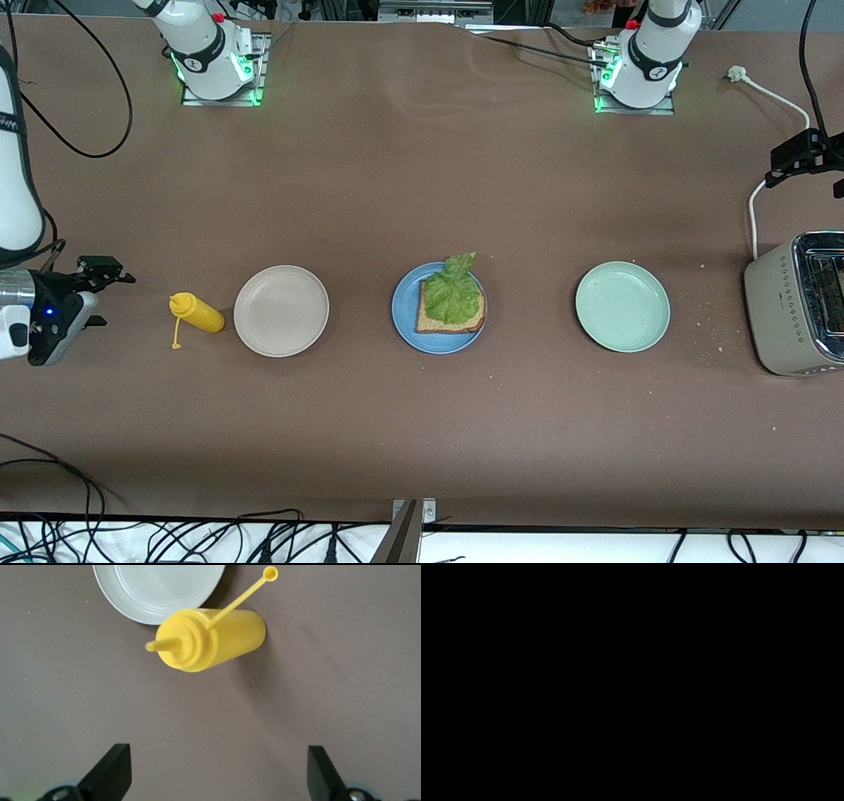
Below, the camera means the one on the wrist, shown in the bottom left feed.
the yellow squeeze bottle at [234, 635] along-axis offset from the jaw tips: 0.097 m
